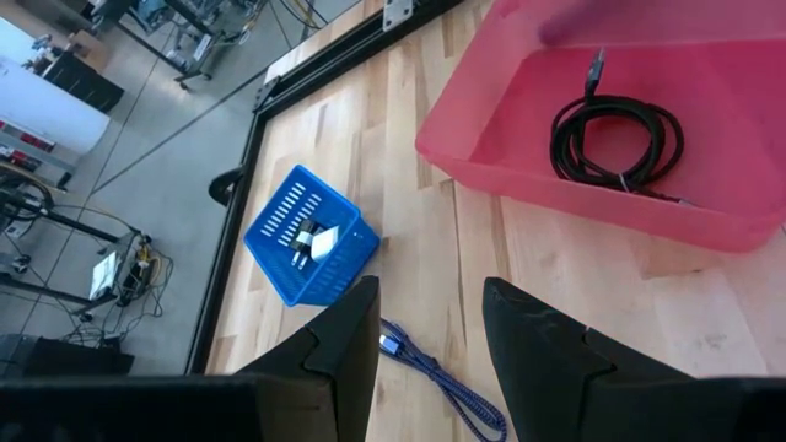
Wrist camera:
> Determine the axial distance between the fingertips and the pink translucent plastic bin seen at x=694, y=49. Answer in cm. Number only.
24.6
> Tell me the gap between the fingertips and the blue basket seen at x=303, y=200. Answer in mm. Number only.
404
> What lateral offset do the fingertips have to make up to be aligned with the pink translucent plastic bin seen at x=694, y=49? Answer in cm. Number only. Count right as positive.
22.6
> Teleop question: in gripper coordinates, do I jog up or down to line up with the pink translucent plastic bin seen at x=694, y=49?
up
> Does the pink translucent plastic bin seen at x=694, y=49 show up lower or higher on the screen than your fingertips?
higher
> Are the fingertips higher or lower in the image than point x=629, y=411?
higher
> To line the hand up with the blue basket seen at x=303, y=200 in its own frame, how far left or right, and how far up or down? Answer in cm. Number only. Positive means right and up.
(-12.5, -8.5)
